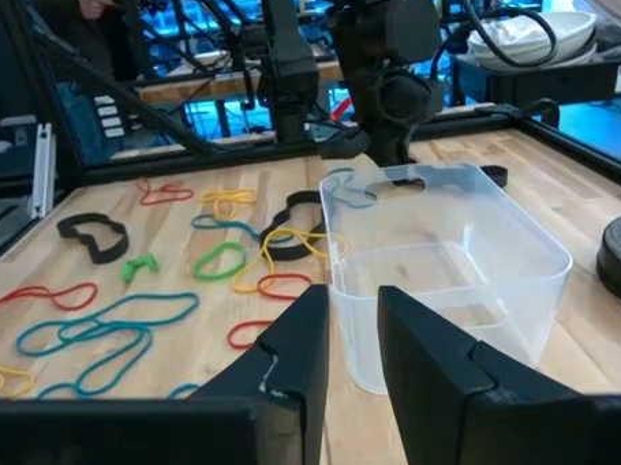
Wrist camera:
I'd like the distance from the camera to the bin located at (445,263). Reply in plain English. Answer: The range from the camera to the bin located at (445,263) is 40 cm.
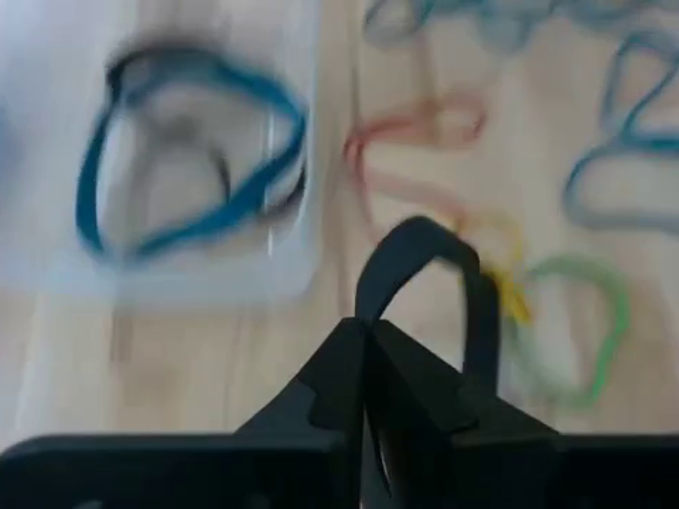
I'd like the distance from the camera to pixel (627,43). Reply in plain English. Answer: The range from the camera to pixel (627,43) is 26 cm.
